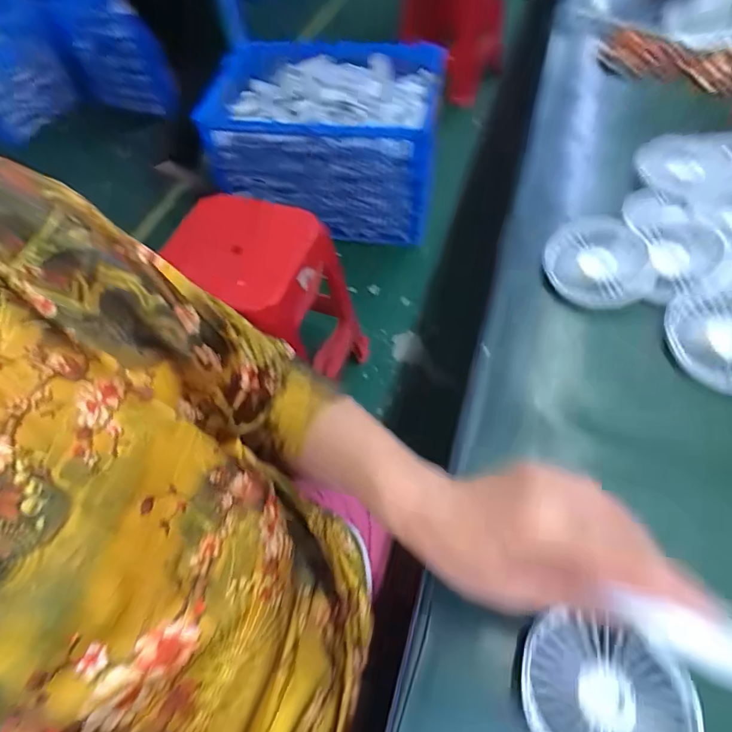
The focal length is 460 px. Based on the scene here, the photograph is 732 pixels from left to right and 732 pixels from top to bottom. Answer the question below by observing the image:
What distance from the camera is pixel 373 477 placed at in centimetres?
28.8

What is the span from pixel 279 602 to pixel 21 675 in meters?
0.121

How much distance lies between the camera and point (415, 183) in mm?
1252

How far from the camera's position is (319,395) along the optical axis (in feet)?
1.154

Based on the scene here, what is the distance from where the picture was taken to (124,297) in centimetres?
21.1

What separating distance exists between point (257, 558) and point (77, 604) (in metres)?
0.089

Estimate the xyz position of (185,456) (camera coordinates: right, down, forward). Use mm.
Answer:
(-90, 45, 228)

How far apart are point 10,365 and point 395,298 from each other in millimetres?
1242

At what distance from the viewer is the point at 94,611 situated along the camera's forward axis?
17.9 centimetres

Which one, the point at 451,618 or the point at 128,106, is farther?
the point at 128,106

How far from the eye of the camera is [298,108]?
3.939 feet

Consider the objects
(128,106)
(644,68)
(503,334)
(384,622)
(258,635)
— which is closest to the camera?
(258,635)

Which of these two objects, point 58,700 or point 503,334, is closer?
point 58,700

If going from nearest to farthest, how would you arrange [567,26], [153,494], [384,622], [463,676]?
[153,494]
[463,676]
[384,622]
[567,26]

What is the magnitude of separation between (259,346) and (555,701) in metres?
0.283

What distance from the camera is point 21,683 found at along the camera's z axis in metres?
0.158

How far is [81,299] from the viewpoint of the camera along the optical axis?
205 millimetres

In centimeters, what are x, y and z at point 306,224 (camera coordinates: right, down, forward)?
(-10.7, -25.5, 82.5)

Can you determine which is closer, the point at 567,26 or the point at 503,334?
the point at 503,334

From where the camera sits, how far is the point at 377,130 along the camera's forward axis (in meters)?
1.159

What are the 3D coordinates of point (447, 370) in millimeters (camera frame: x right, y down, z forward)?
(195, 11, 1102)

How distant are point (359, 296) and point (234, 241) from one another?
58.0cm

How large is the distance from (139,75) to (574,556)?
6.463 feet
